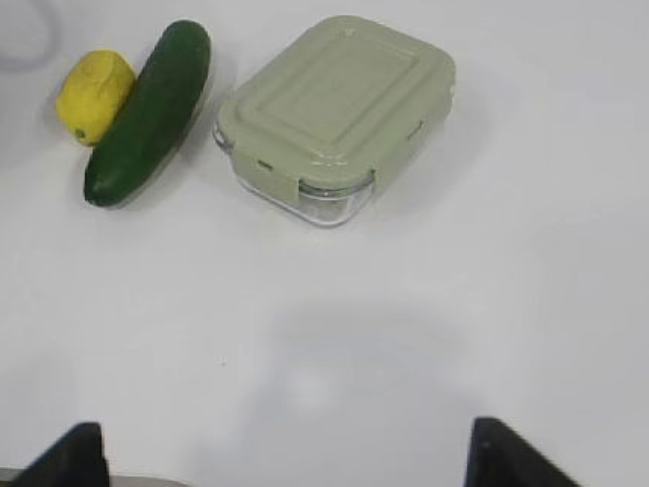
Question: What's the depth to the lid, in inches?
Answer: I'd estimate 16.5 inches.

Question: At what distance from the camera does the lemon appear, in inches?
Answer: Maybe 18.4 inches.

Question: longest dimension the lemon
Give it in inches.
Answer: I'd guess 2.3 inches.

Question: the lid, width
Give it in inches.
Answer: Something like 5.3 inches.

